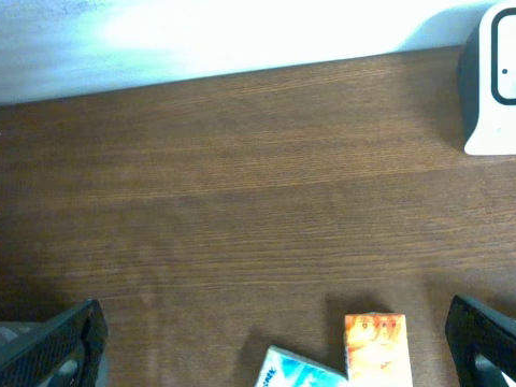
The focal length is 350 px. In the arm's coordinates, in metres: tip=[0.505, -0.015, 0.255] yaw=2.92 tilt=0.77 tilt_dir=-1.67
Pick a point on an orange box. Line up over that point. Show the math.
Orange box: at (378, 363)
Where the gripper would land: (307, 308)
Error right in the image ≈ 0.062 m
Error up in the image ≈ -0.044 m
Image right, in the arm's axes = (cos(yaw), sin(yaw)) = (cos(2.92), sin(2.92)) = (-0.976, 0.220)
Image up, in the arm's axes = (-sin(yaw), cos(yaw)) = (-0.220, -0.976)
Move = error right × image right + error up × image up = 0.062 × (-0.976, 0.220) + (-0.044) × (-0.220, -0.976) = (-0.051, 0.057) m
Target = tip + move = (0.505, -0.015) + (-0.051, 0.057) = (0.454, 0.042) m
Length of the move = √((-0.051)² + 0.057²) = 0.076 m
Lined up before moving (within 0.02 m)? 0.076 ≥ 0.02, so no
